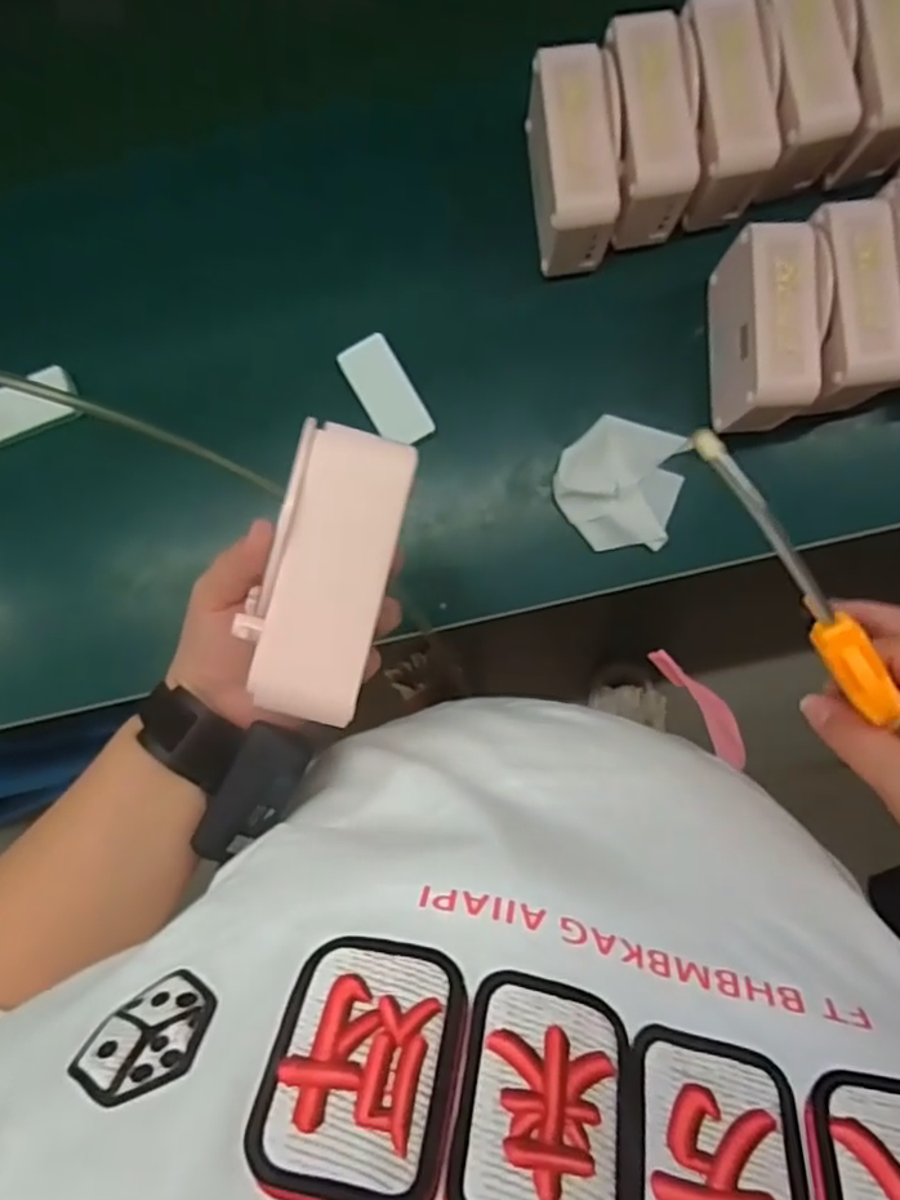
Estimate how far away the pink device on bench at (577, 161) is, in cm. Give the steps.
Edges: (561, 46), (585, 272)
True size ≈ 16.8 cm
Size in the image = √((585 - 561)² + (272 - 46)²) = 227 px
Focal length ≈ 770 px
Depth = focal length · true size / size in the image = 770 · 16.8 / 227 = 57.0 cm
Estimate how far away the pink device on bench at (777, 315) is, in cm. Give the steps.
Edges: (769, 223), (769, 430)
True size ≈ 15.1 cm
Size in the image = 430 - 223 = 207 px
Depth = focal length · true size / size in the image = 770 · 15.1 / 207 = 56.2 cm
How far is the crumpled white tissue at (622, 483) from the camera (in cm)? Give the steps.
Edges: (552, 481), (684, 481)
True size ≈ 10.4 cm
Size in the image = 684 - 552 = 132 px
Depth = focal length · true size / size in the image = 770 · 10.4 / 132 = 60.7 cm
